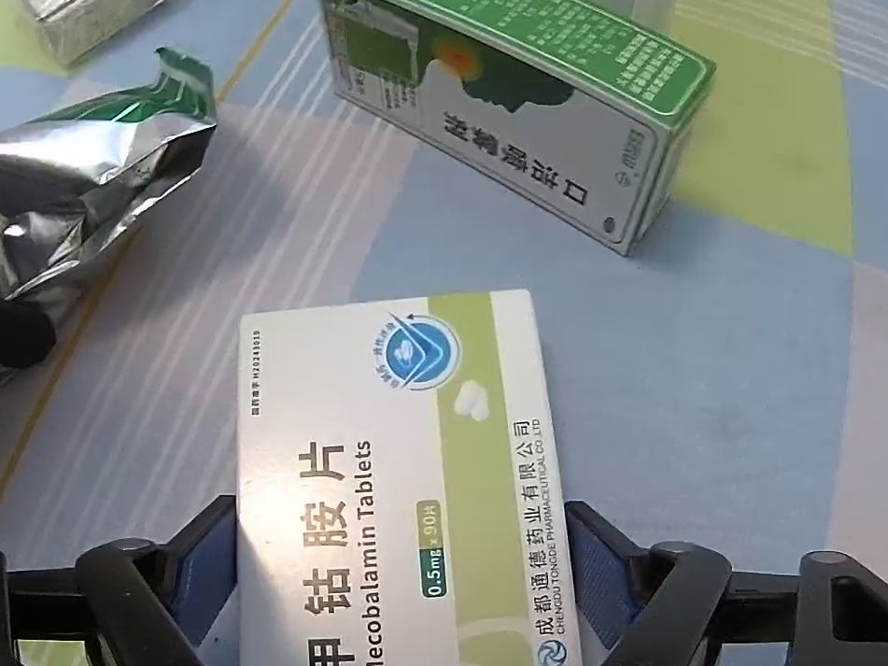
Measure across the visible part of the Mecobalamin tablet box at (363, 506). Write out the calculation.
True size ≈ 6.3 cm
Edge pixels: (237, 510), (562, 502)
Size in pixels = √((562 − 237)² + (510 − 502)²) = 325 px
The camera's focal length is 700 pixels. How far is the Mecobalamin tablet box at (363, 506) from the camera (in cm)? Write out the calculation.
Distance = focal length × true size ÷ size in pixels = 700 × 6.3 ÷ 325 = 13.6 cm
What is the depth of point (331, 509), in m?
0.131
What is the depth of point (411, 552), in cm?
12.7
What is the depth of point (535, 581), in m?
0.123
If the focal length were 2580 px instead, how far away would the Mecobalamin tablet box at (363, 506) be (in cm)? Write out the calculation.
Distance = focal length × true size ÷ size in pixels = 2580 × 6.3 ÷ 325 = 50.0 cm
